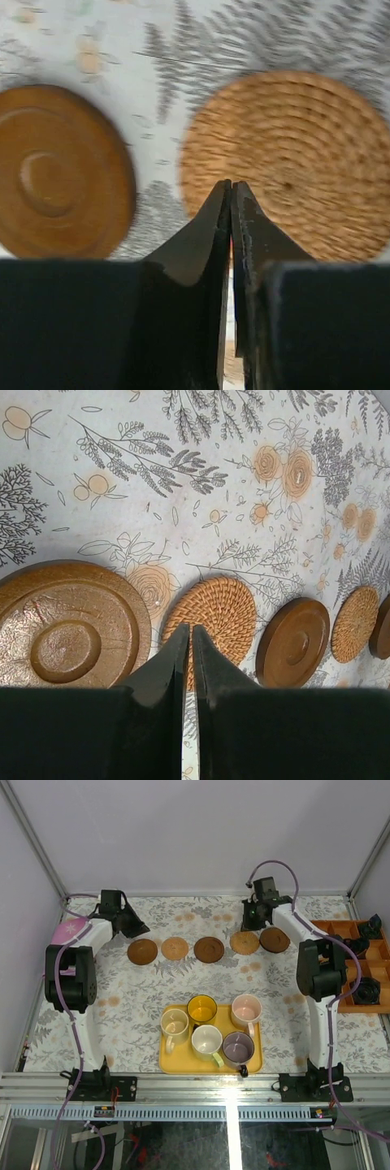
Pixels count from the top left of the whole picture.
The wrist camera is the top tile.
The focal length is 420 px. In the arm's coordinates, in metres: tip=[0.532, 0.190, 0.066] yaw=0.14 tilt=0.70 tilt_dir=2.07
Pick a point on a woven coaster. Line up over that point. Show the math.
Woven coaster: pixel (295, 163)
Spot straight below the gripper: (263, 155)
Offset right in the picture: about 0.015 m
Offset up in the picture: about -0.002 m
Picture right, in the arm's axes = (cos(yaw), sin(yaw)) = (cos(0.14), sin(0.14)) = (0.990, 0.140)
Picture up, in the arm's axes = (-sin(yaw), cos(yaw)) = (-0.140, 0.990)
Move = offset right * picture right + offset up * picture up = 0.015 * (0.990, 0.140) + (-0.002) * (-0.140, 0.990) = (0.015, 0.000) m
Goal = tip + move = (0.532, 0.190) + (0.015, 0.000) = (0.547, 0.190) m
Distance to move = sqrt(0.015^2 + 0.000^2) = 0.015 m
Lined up before the move (within 0.02 m)? 0.015 < 0.02, so yes
